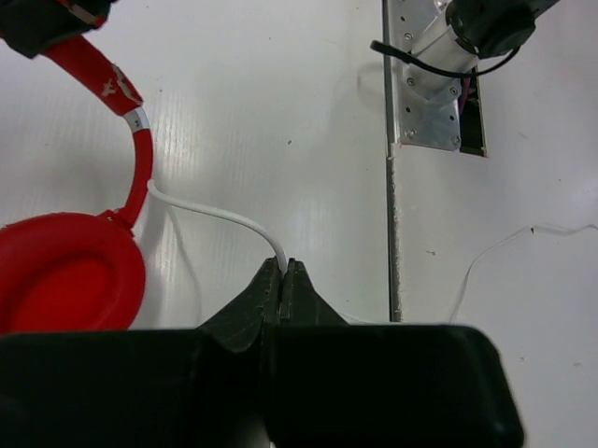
**Question:** Please tell me whether the red earcup at pixel [65, 271] or the spot at pixel [280, 115] is farther from the camera.
**Answer:** The spot at pixel [280, 115].

**Question:** Identify the one closer to the camera: the metal strip at pixel [391, 168] or the spot at pixel [53, 311].
**Answer:** The spot at pixel [53, 311].

**Question:** Where along the depth axis is the spot at pixel [264, 103], counting from the camera?
**Answer:** About 14.7 in.

**Question:** I'd like to know the distance between the metal strip at pixel [391, 168] and the red earcup at pixel [65, 271].
**Answer:** About 12.5 in.

**Question:** Depth of the spot at pixel [320, 158] from the viewer?
**Answer:** About 15.0 in.

**Question:** Please estimate how far the spot at pixel [157, 165] lies from the spot at pixel [320, 158].
**Answer:** About 6.2 in.

**Question:** How long would a straight line from the spot at pixel [264, 103] to the spot at pixel [359, 248] be?
**Answer:** About 7.0 in.

**Question:** How far back from the lens is the spot at pixel [359, 248]?
**Answer:** About 14.7 in.

